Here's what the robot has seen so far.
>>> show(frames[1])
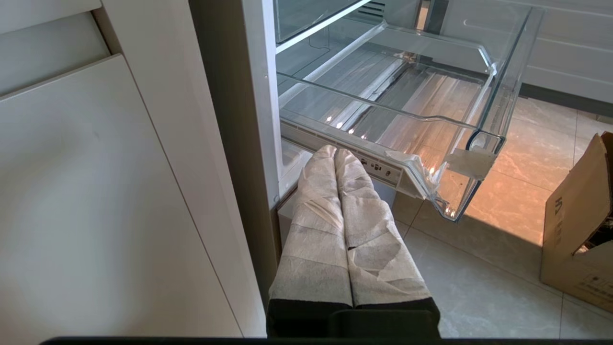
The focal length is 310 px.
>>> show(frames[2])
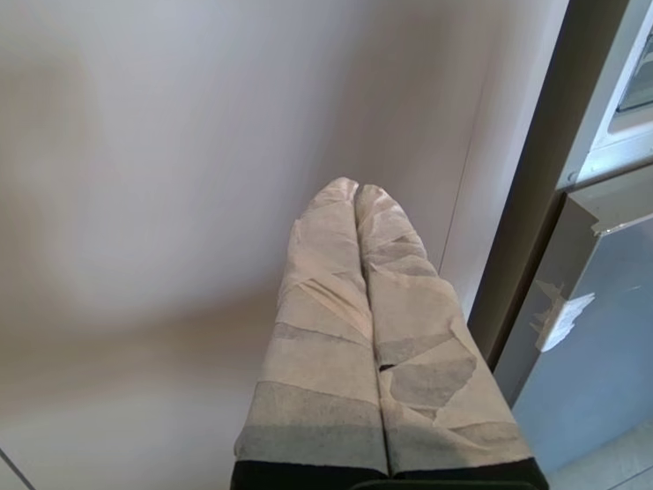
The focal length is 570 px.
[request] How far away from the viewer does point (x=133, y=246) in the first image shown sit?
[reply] about 30 centimetres
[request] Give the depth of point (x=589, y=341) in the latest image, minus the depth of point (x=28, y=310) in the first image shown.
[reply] 50 centimetres
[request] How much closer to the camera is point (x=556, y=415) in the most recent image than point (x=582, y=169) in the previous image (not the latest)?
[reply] 34 centimetres
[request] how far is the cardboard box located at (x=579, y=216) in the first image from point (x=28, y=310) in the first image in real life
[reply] about 146 centimetres
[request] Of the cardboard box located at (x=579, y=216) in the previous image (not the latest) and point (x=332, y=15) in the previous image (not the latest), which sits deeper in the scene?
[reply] the cardboard box located at (x=579, y=216) in the previous image (not the latest)
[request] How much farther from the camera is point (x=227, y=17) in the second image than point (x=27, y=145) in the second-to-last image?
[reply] 14 centimetres
